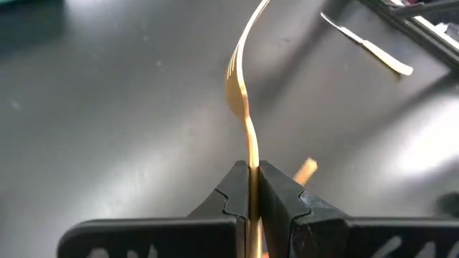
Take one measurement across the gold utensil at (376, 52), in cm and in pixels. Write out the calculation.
Real size ≈ 21.6 cm
Edge pixels: (328, 22), (410, 73)
Size in the image = √((410 − 328)² + (73 − 22)²) = 97 px
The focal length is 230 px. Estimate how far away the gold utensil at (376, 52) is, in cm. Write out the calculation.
Depth = focal length × real size ÷ size in the image = 230 × 21.6 ÷ 97 = 51.2 cm
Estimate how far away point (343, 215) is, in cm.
5.8
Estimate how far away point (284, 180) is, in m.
0.083
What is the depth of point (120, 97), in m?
0.248
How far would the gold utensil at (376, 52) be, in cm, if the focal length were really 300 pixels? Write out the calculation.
Depth = focal length × real size ÷ size in the image = 300 × 21.6 ÷ 97 = 66.8 cm
